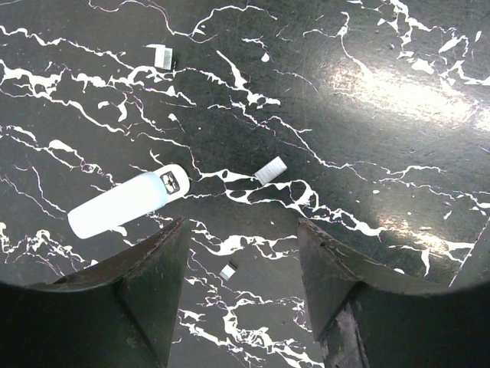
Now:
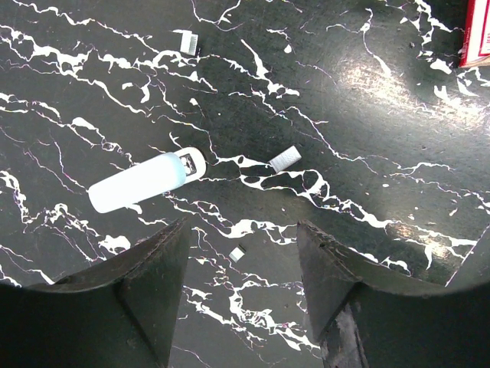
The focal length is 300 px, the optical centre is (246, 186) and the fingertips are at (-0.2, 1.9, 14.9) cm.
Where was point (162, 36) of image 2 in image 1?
[136, 52]
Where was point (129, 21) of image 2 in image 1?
[101, 38]
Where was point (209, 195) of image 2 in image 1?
[195, 212]
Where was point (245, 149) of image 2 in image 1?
[228, 162]
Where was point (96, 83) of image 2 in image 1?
[71, 103]
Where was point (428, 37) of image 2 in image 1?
[407, 38]
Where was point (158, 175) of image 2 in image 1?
[141, 195]
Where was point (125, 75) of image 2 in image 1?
[100, 94]
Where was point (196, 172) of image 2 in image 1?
[179, 189]
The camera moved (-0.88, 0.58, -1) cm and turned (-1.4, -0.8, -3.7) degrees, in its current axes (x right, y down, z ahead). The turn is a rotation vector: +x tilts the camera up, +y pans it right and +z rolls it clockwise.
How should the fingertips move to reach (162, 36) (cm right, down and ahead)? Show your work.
In image 1: (136, 52)
Lens distortion: small, but the shift is too small to rely on once the turn is undone
Depth by eye ≈ 25.7 cm
Right of the camera ≈ -7.2 cm
Down from the camera ≈ -13.0 cm
Offset = (right, down, depth) - fingertips = (-7.2, -13.0, 25.7) - (-0.2, 1.9, 14.9) = (-7.0, -14.9, 10.8) cm
Between the fingers? no
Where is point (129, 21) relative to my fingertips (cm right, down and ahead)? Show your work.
In image 1: (101, 38)
Lens distortion: small
Corrected for the turn = (101, 38) rotated by (1.4, 0.8, 3.7) degrees = (114, 21)
Shift in x = 114 - 129 = -15 px
Pixels from centre = 114 - 246 = -132 px
Depth = (focal length * move right - pixels from centre * move ahead) / shift = (300 * (-0.88) - (-132) * (-1)) / (-15) = (-264 - 132) / (-15) = -396 / (-15) = 26.4 cm
Right of the camera ≈ -10.4 cm
Down from the camera ≈ -14.8 cm
Offset = (right, down, depth) - fingertips = (-10.4, -14.8, 26.4) - (-0.2, 1.9, 14.9) = (-10.2, -16.7, 11.5) cm
Between the fingers? no
